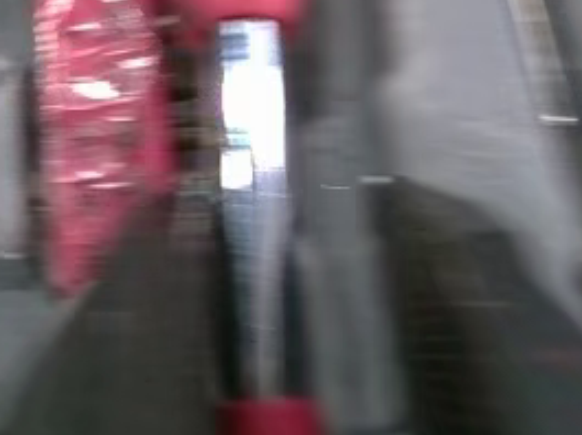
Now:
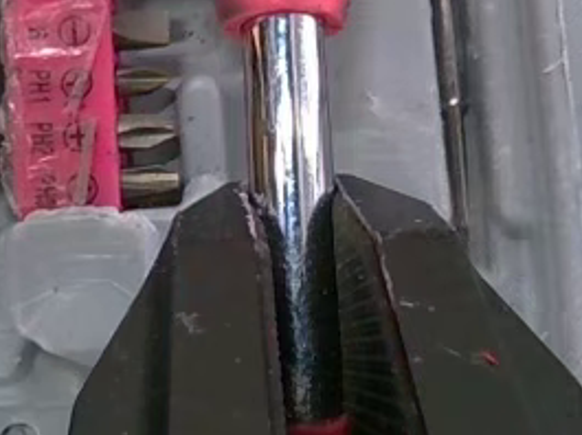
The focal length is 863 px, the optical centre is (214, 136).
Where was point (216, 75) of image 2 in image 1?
hidden
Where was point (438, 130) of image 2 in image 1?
[547, 149]
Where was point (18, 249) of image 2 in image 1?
hidden
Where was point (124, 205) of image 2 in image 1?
hidden
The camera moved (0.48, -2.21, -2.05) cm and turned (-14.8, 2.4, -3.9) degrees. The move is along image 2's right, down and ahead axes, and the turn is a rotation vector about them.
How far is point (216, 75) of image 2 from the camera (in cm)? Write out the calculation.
Same point in image 1: hidden, so can't triangulate
Depth ~ 13.4 cm
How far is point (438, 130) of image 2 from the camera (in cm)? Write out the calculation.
Same point in image 1: (547, 149)
Lens distortion: small
Corrected for the turn = (547, 149) rotated by (14.8, -2.4, 3.9) degrees = (520, -54)
Parallax in y = -54 - 130 = -184 px
Pixels from centre = -54 - 136 = -190 px
Depth = (focal length * move down - pixels from centre * move ahead) / parallax = (863 * (-2.21) - (-190) * (-2.05)) / (-184) = (-1907.23 - 389.5) / (-184) = -2296.73 / (-184) = 12.5 cm
